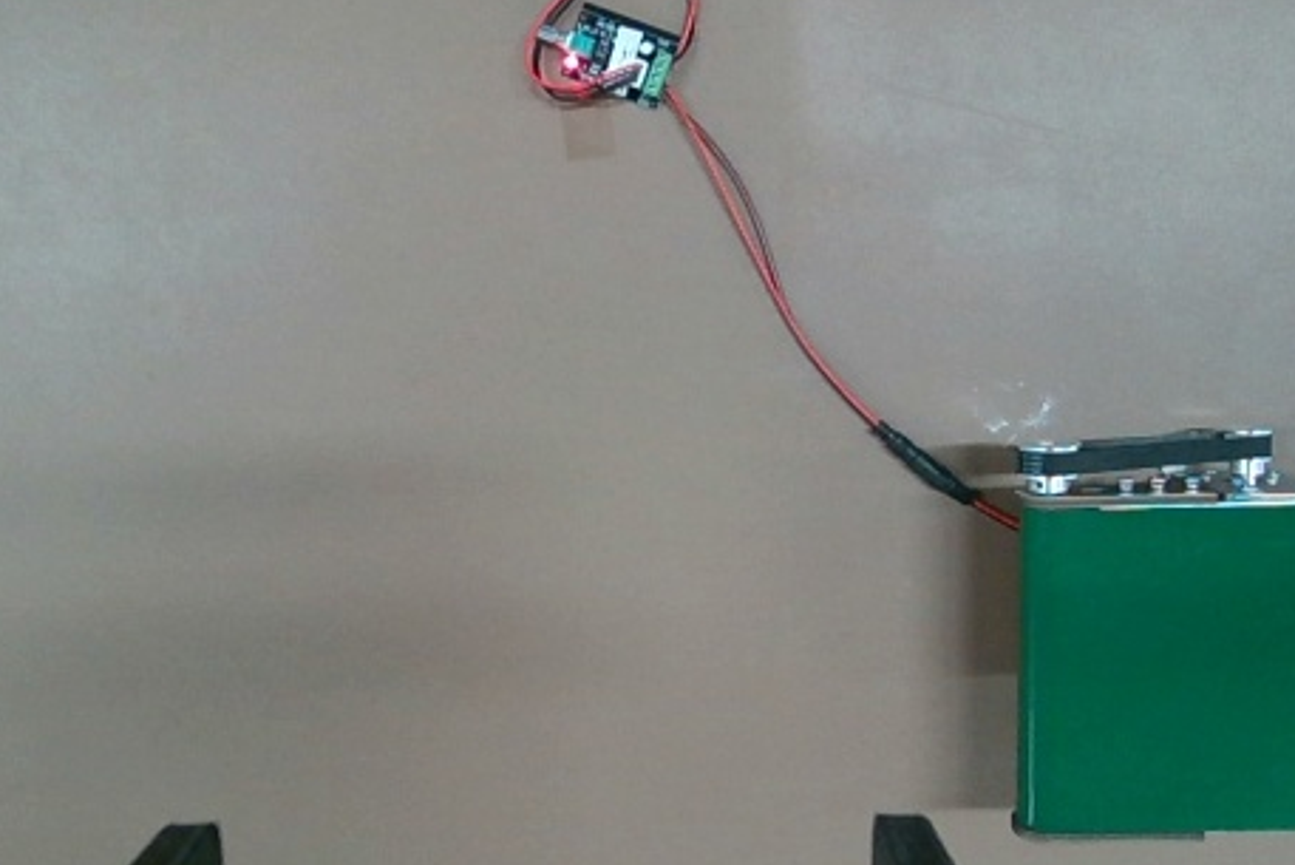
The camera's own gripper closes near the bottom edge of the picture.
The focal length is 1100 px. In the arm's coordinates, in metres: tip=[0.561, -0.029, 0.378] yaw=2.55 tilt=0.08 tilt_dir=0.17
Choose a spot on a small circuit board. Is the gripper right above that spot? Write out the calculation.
Small circuit board: pixel (604, 41)
Spot straight below the gripper: (648, 442)
Error right in the picture ≈ -0.016 m
Error up in the picture ≈ 0.191 m
Picture right, in the arm's axes = (cos(yaw), sin(yaw)) = (cos(2.55), sin(2.55)) = (-0.830, 0.558)
Picture up, in the arm's axes = (-sin(yaw), cos(yaw)) = (-0.558, -0.830)
Move = error right × picture right + error up × picture up = -0.016 × (-0.830, 0.558) + 0.191 × (-0.558, -0.830) = (-0.093, -0.167) m
Target = tip + move = (0.561, -0.029) + (-0.093, -0.167) = (0.468, -0.196) m
Distance to move = √((-0.093)² + (-0.167)²) = 0.191 m
Lined up (within 0.02 m)? 0.191 ≥ 0.02, so no
